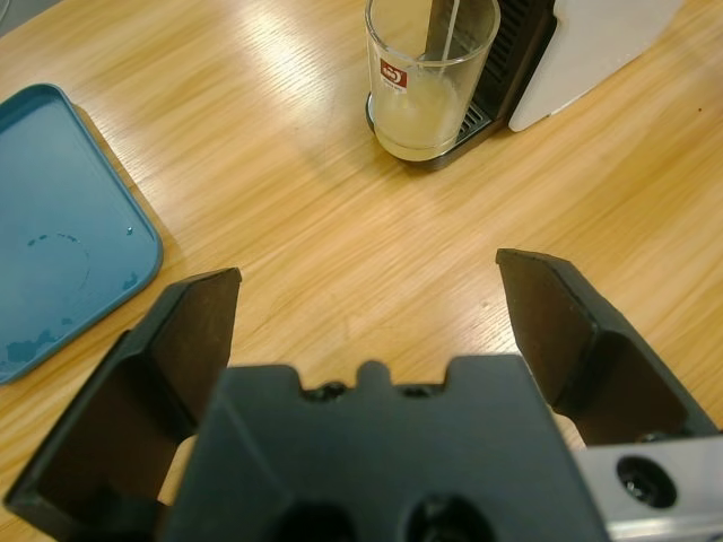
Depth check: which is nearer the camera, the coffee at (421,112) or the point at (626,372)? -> The point at (626,372)
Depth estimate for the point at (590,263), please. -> About 255 millimeters
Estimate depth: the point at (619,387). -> About 72 millimeters
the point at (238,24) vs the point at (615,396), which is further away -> The point at (238,24)
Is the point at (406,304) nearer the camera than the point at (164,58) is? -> Yes
